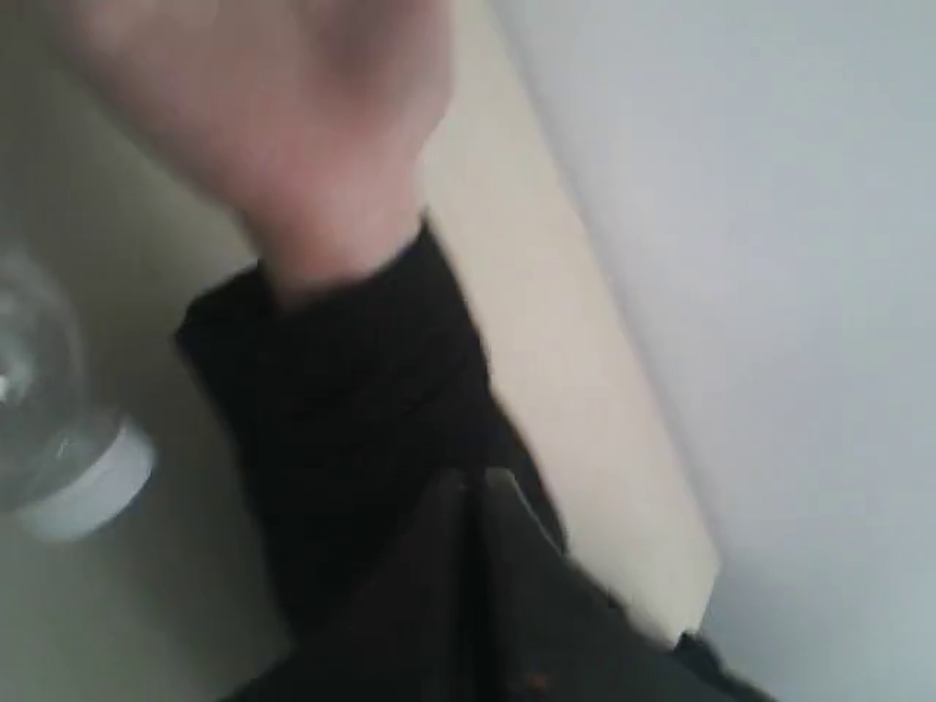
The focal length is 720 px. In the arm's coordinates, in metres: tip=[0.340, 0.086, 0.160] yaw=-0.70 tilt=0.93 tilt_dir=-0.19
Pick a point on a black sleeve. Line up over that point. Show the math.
Black sleeve: pixel (351, 410)
Going straight down, the gripper lands at: (25, 431)
Offset right in the image ~ 0.051 m
Offset up in the image ~ 0.010 m
Image right, in the arm's axes = (cos(yaw), sin(yaw)) = (cos(-0.70), sin(-0.70)) = (0.765, -0.644)
Image up, in the arm's axes = (-sin(yaw), cos(yaw)) = (0.644, 0.765)
Move = offset right * image right + offset up * image up = 0.051 * (0.765, -0.644) + 0.010 * (0.644, 0.765) = (0.045, -0.025) m
New position = tip + move = (0.340, 0.086) + (0.045, -0.025) = (0.385, 0.061) m
Length of the move = sqrt(0.045**2 + (-0.025)**2) = 0.051 m
Lined up already (within 0.02 m)? 0.051 >= 0.02, so no
